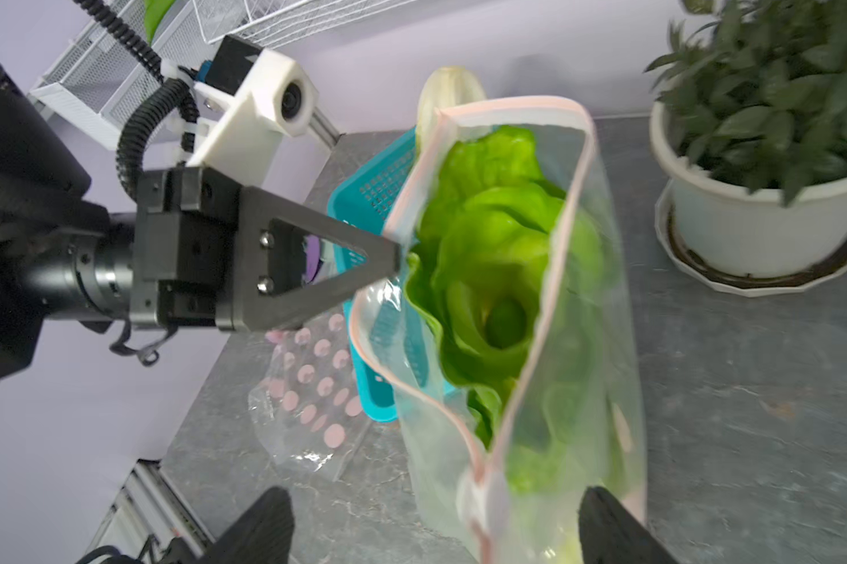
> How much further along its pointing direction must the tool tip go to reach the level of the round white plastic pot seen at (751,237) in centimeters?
22.7
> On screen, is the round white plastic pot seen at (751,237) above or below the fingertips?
above
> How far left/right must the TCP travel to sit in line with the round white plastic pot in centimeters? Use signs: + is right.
+24.7
